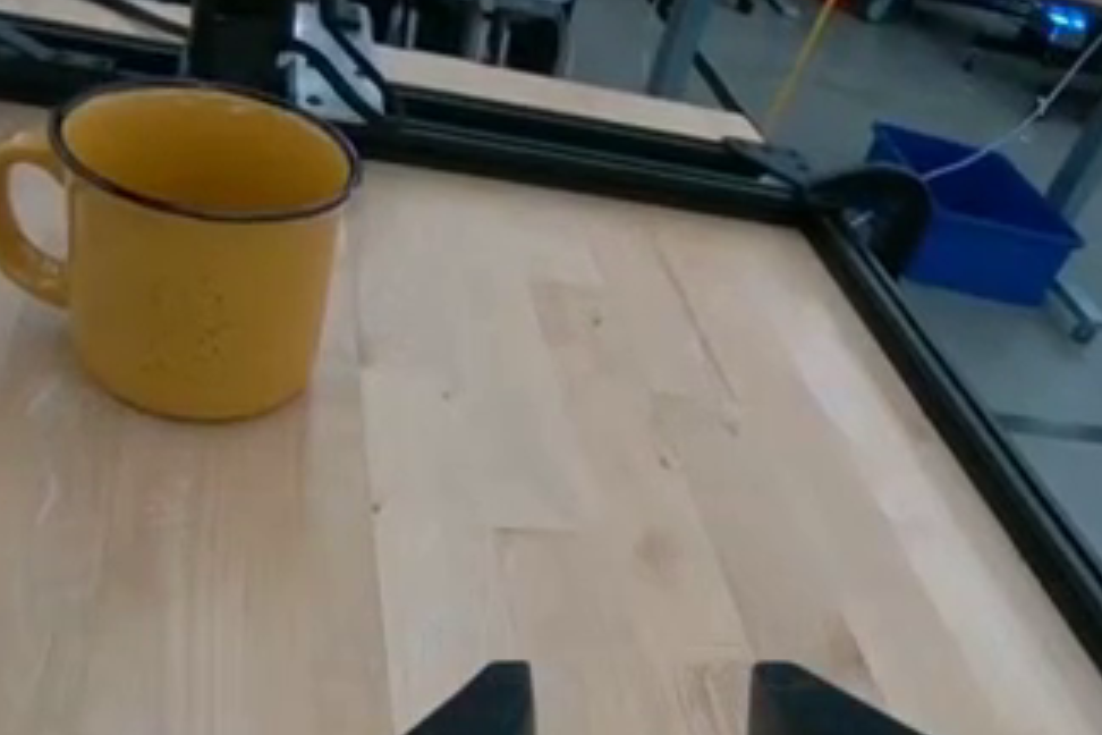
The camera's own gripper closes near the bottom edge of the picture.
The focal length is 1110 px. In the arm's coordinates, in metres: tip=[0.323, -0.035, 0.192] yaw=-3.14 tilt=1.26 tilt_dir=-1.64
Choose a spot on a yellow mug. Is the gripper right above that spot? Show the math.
Yellow mug: pixel (209, 175)
Going straight down, the gripper lands: below the picture
Offset right in the picture ≈ -0.119 m
Offset up in the picture ≈ 0.367 m
Picture right, in the arm's axes = (cos(yaw), sin(yaw)) = (cos(-3.14), sin(-3.14)) = (-1.000, -0.002)
Picture up, in the arm's axes = (-sin(yaw), cos(yaw)) = (0.002, -1.000)
Move = offset right · picture right + offset up · picture up = -0.119 · (-1.000, -0.002) + 0.367 · (0.002, -1.000) = (0.120, -0.367) m
Goal = tip + move = (0.323, -0.035) + (0.120, -0.367) = (0.443, -0.402) m
Length of the move = √(0.120² + (-0.367)²) = 0.386 m
Lined up (within 0.02 m)? 0.386 ≥ 0.02, so no
